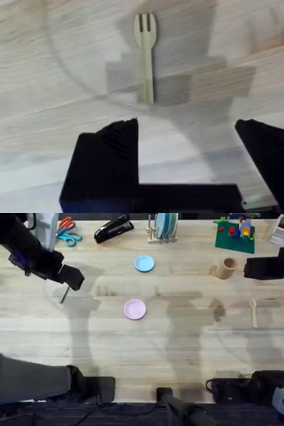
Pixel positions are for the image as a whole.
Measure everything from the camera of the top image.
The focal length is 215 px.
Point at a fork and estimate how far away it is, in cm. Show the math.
Position in the image: (146, 56)
Edges: (145, 13), (145, 102)
Size in pixels = 102 - 13 = 89 px
Real size ≈ 11.3 cm
Depth = focal length · real size / size in pixels = 215 · 11.3 / 89 = 27.3 cm
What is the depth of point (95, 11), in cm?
24.7
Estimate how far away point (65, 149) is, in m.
0.346
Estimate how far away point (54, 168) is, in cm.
36.9
